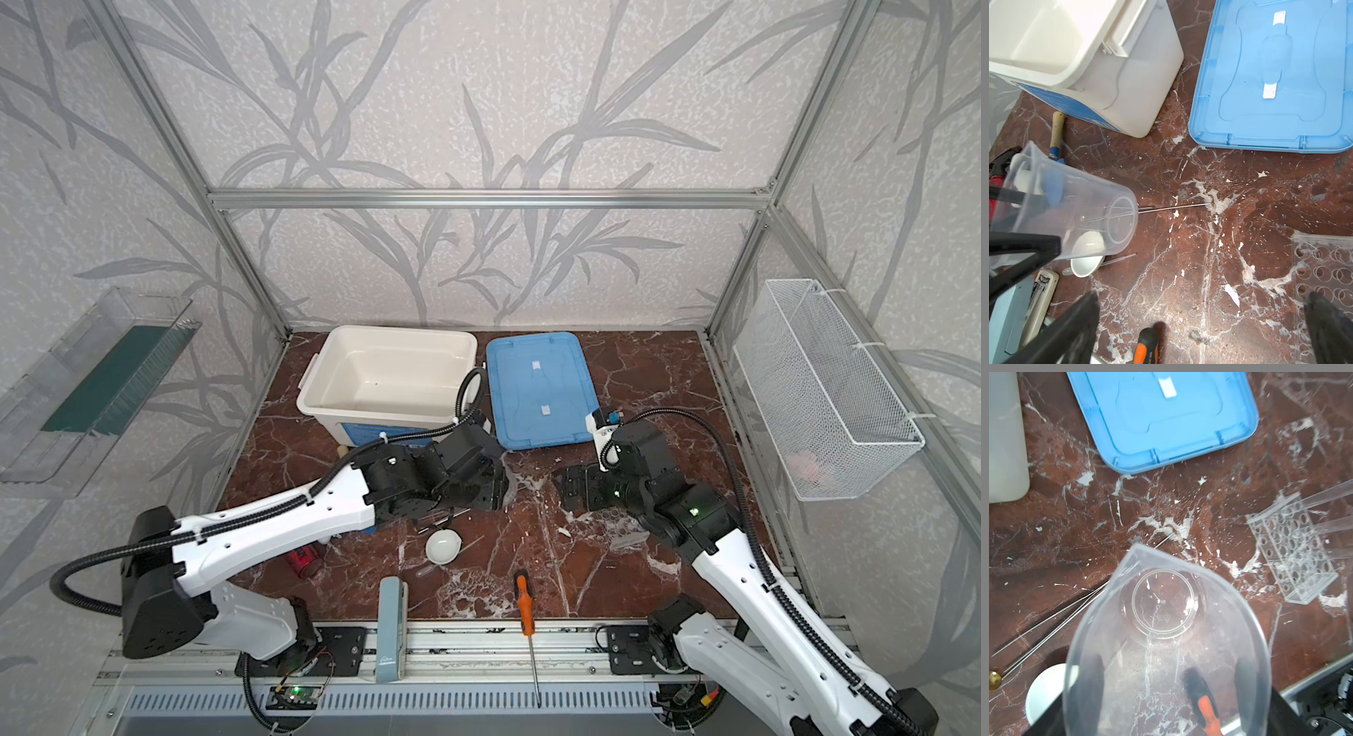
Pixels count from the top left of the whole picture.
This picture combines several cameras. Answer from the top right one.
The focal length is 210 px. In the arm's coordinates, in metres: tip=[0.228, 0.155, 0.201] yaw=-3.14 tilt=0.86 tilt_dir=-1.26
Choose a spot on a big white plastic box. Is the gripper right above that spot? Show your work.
Big white plastic box: pixel (1136, 78)
Where the gripper would land: (1247, 274)
Offset right in the image ≈ -0.132 m
Offset up in the image ≈ 0.260 m
Image right, in the arm's axes = (cos(yaw), sin(yaw)) = (cos(-3.14), sin(-3.14)) = (-1.000, -0.002)
Image up, in the arm's axes = (-sin(yaw), cos(yaw)) = (0.002, -1.000)
Move = offset right × image right + offset up × image up = -0.132 × (-1.000, -0.002) + 0.260 × (0.002, -1.000) = (0.133, -0.260) m
Goal = tip + move = (0.228, 0.155) + (0.133, -0.260) = (0.361, -0.105) m
Distance to move = √(0.133² + (-0.260)²) = 0.292 m
Lined up (within 0.02 m)? 0.292 ≥ 0.02, so no
